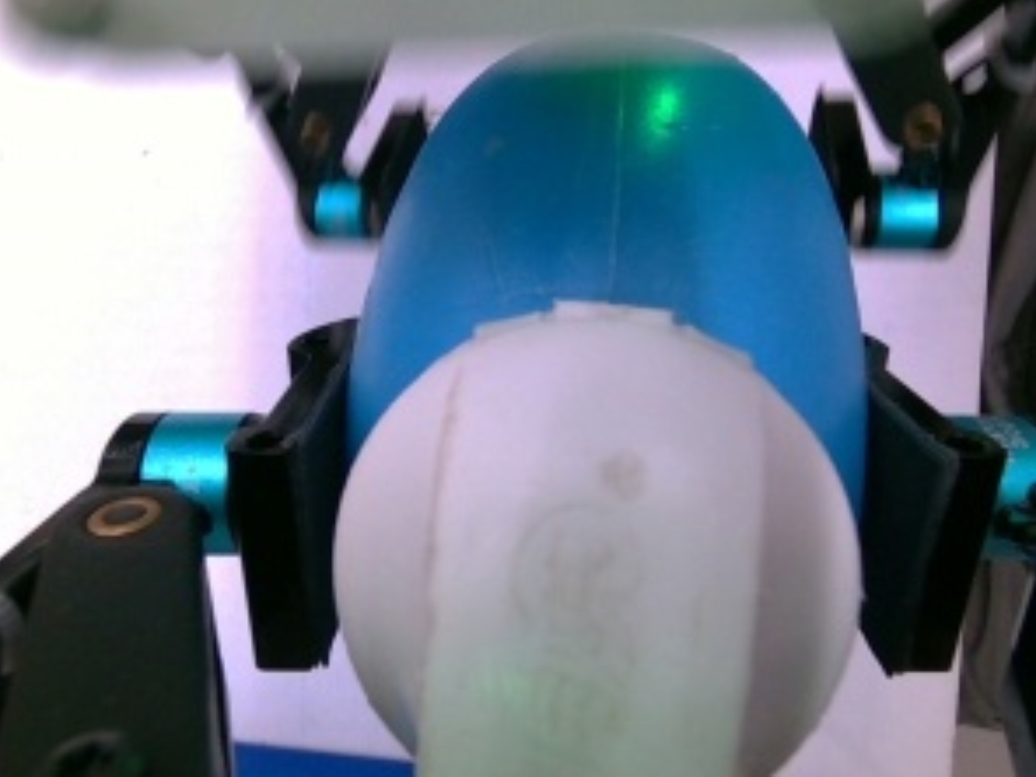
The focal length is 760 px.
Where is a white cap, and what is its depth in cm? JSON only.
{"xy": [600, 561], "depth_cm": 5.7}
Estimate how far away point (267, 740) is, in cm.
36.2
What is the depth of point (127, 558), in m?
0.065
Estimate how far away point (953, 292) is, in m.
0.331
